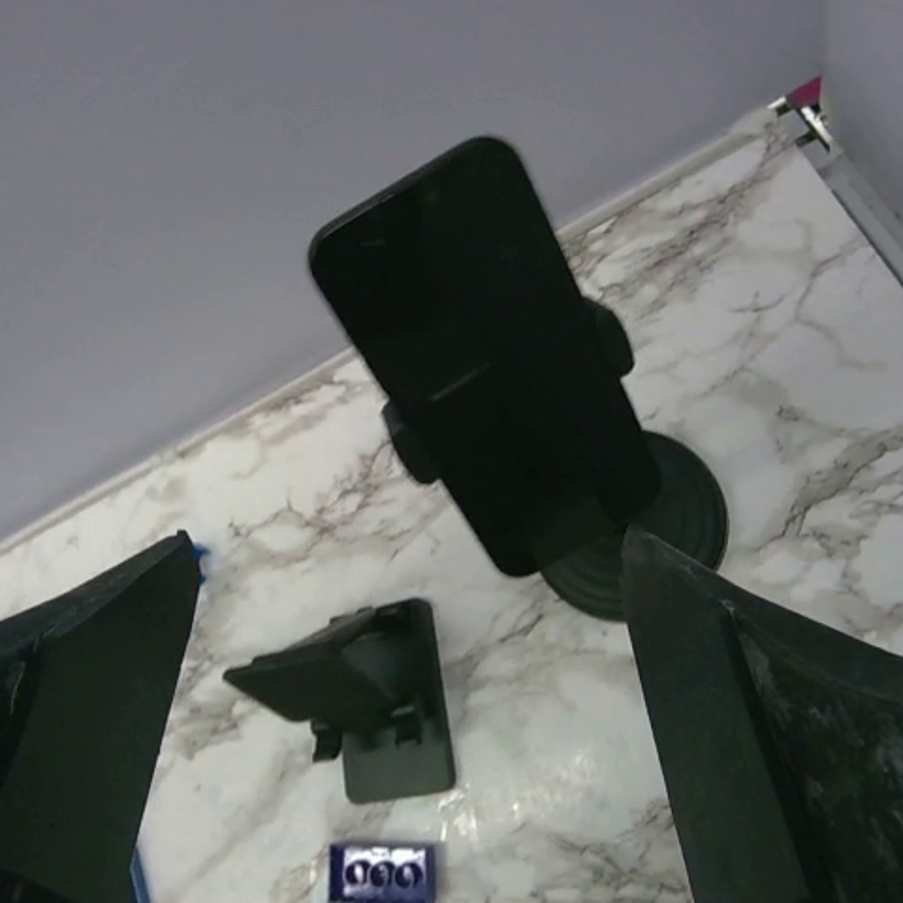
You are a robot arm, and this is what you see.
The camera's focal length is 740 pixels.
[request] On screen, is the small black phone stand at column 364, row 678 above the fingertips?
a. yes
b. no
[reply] b
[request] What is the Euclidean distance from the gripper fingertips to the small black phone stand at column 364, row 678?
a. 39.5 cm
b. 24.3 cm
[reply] b
